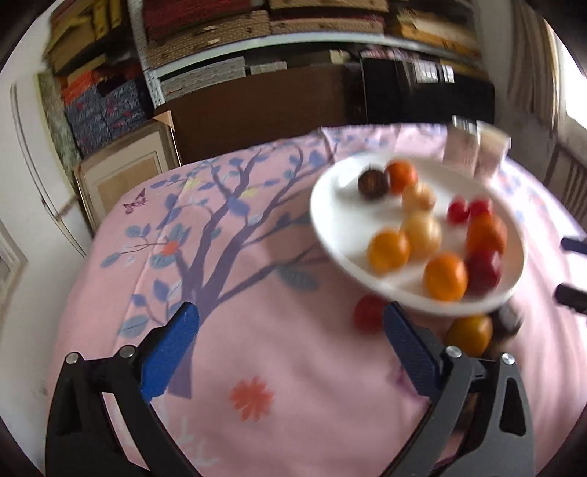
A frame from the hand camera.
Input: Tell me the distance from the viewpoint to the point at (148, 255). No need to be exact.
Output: The range from the camera to the point at (148, 255) is 25 cm.
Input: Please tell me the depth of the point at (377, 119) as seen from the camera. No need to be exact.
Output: The point at (377, 119) is at a depth of 86 cm.
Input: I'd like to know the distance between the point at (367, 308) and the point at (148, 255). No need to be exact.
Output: Going straight from the point at (367, 308) to the point at (148, 255) covers 26 cm.
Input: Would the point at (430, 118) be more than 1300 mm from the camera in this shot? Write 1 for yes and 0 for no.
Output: 0
